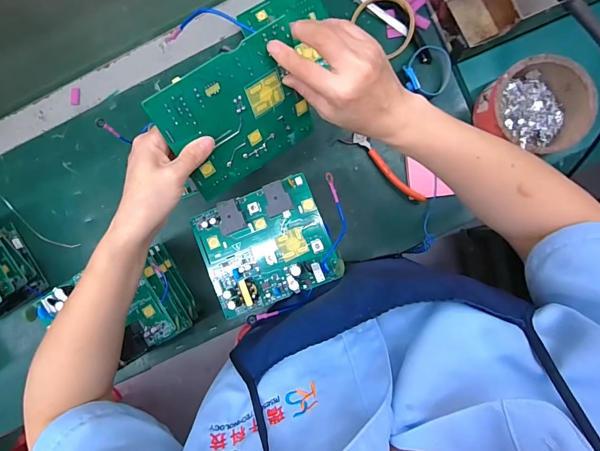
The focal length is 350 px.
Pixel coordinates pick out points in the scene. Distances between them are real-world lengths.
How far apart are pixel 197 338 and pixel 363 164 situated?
1.162ft

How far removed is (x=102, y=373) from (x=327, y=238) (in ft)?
0.802

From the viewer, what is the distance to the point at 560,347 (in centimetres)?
21.3

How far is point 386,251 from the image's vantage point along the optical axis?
19.94 inches

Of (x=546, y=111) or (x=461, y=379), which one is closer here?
(x=461, y=379)

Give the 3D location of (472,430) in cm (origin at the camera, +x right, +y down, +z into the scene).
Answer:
(8.1, 9.7, 17.2)

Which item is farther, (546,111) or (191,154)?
(546,111)

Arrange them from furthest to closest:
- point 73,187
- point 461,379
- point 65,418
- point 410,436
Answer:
point 73,187
point 65,418
point 461,379
point 410,436

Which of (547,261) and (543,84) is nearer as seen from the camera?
(547,261)

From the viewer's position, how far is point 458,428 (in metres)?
0.175

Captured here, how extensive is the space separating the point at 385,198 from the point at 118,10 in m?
0.480

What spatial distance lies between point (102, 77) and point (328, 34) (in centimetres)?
39.9

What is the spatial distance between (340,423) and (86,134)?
1.696ft

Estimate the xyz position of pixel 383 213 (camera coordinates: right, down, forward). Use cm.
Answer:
(11.7, -1.6, 51.8)

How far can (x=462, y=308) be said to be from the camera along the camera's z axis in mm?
247

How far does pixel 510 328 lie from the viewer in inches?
9.21

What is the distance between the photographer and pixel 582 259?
276 millimetres

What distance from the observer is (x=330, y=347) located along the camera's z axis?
0.264 metres

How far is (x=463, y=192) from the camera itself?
0.336 m

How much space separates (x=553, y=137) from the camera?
51.9cm

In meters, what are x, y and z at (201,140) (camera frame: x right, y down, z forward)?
(-0.083, -0.071, 0.285)

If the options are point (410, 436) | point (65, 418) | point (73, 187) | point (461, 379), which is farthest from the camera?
point (73, 187)

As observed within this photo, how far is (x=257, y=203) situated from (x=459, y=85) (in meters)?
0.358
